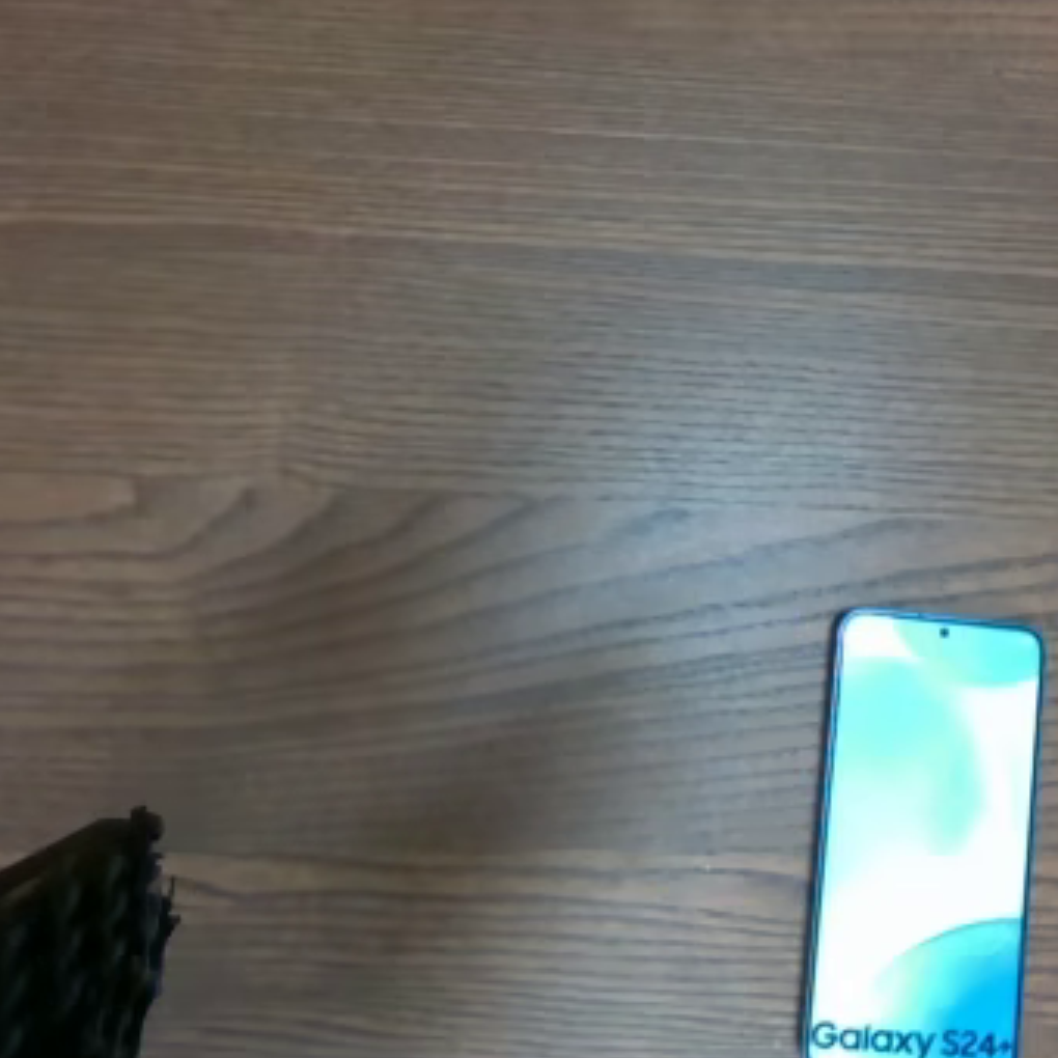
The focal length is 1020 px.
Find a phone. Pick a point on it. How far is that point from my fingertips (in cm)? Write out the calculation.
Where the fingertips would meet: at (636, 880), depth: about 9.5 cm
Phone: at (938, 676), depth: about 35.2 cm
Ahead = object depth - fingertip depth = 35.2 - 9.5 = 25.7 cm
Right of the fingertips: about 10.2 cm
Down from the fingertips: about 2.0 cm
Distance = sqrt(ahead^2 + right^2 + down^2) = sqrt(25.7^2 + 10.2^2 + 2.0^2) = 27.7 cm
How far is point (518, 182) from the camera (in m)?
0.360
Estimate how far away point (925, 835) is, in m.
0.348
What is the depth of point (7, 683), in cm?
32.8
